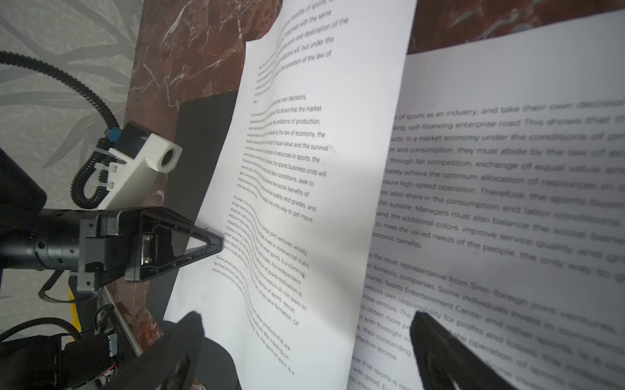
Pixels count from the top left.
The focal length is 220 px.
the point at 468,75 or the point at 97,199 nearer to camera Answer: the point at 468,75
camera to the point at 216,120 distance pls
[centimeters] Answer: 27.5 centimetres
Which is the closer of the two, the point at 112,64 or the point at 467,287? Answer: the point at 467,287
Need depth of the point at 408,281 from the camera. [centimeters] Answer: 12.8 centimetres
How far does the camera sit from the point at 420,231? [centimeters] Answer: 12.6 centimetres
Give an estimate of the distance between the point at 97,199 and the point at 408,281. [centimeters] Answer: 29.1 centimetres
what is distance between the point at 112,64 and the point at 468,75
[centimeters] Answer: 77.2 centimetres
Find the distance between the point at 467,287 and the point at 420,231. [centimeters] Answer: 3.2 centimetres
